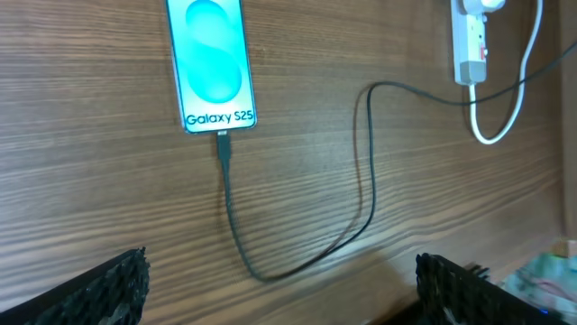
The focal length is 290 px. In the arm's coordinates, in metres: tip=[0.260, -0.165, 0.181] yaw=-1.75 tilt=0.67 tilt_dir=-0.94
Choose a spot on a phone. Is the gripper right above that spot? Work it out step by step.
Phone: pixel (215, 95)
Where the gripper would land: (184, 201)
Offset right in the picture ≈ 0.023 m
Offset up in the picture ≈ 0.098 m
Picture right, in the arm's axes = (cos(yaw), sin(yaw)) = (cos(-1.75), sin(-1.75)) = (-0.178, -0.984)
Picture up, in the arm's axes = (-sin(yaw), cos(yaw)) = (0.984, -0.178)
Move = offset right * picture right + offset up * picture up = 0.023 * (-0.178, -0.984) + 0.098 * (0.984, -0.178) = (0.092, -0.040) m
New position = tip + move = (0.260, -0.165) + (0.092, -0.040) = (0.352, -0.205) m
Distance to move = sqrt(0.092^2 + (-0.040)^2) = 0.100 m
Lined up (within 0.02 m)? 0.100 >= 0.02, so no
